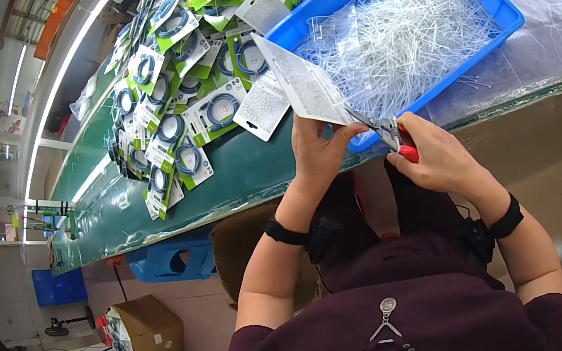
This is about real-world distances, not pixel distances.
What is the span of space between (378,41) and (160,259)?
1.244 meters

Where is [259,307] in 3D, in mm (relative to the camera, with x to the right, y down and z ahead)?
(-36, 191, 336)

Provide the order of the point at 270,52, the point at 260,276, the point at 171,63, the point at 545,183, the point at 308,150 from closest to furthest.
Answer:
the point at 270,52 < the point at 308,150 < the point at 260,276 < the point at 171,63 < the point at 545,183

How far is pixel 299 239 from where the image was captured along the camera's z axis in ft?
1.179

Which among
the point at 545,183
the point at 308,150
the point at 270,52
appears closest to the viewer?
the point at 270,52

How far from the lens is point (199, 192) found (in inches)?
25.08

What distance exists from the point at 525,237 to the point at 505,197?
0.199ft

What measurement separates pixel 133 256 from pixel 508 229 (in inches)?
54.09

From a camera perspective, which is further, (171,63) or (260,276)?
(171,63)

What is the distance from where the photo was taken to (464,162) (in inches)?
9.23

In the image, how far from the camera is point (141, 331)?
132.6 centimetres

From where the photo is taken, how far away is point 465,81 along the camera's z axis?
343mm

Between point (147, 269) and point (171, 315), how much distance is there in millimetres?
854

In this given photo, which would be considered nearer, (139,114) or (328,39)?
(328,39)

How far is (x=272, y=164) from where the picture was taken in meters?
0.525

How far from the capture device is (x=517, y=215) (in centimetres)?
19.9

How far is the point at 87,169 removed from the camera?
1.237 meters

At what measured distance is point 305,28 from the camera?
447mm

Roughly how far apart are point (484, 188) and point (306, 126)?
0.220 metres

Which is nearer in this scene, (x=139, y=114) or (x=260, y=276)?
(x=260, y=276)

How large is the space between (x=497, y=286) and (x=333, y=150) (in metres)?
0.382

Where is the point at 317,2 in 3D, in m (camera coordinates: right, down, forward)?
(0.060, -0.335, 0.406)

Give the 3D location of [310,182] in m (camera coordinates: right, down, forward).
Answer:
(0.036, 0.009, 0.312)
